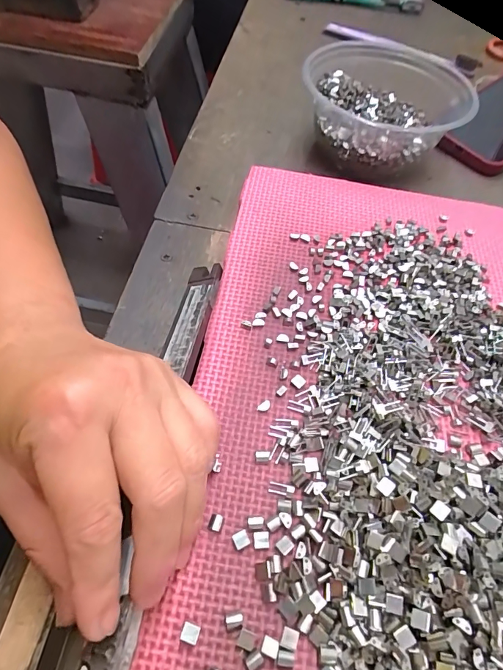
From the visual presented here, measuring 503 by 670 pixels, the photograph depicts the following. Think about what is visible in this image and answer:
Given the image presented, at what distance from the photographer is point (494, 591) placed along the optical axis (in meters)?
0.154

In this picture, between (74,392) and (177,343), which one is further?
(177,343)

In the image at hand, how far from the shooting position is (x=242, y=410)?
0.695 ft

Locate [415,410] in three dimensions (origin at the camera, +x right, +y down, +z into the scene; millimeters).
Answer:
(86, 40, 216)

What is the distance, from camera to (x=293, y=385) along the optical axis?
8.69 inches

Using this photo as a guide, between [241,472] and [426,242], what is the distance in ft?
0.664

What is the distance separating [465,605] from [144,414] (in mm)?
137

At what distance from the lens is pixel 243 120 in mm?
371

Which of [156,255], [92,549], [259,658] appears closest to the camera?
[92,549]

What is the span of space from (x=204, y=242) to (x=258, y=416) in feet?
0.466

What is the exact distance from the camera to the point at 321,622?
0.534ft

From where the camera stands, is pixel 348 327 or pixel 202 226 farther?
pixel 202 226

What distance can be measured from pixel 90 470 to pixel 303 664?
112 mm

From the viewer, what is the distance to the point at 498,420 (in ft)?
0.718

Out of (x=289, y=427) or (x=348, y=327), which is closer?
(x=289, y=427)

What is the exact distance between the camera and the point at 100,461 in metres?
0.138

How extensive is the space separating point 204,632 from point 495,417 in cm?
17.6

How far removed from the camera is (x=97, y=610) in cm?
14.0

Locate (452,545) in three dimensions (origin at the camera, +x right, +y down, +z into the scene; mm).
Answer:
(80, 84, 163)

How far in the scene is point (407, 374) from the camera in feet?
0.741

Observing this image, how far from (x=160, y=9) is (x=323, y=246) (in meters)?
0.563

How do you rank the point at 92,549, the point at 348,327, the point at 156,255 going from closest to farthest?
the point at 92,549
the point at 348,327
the point at 156,255

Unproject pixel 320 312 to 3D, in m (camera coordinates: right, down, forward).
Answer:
(0.042, -0.014, 0.249)
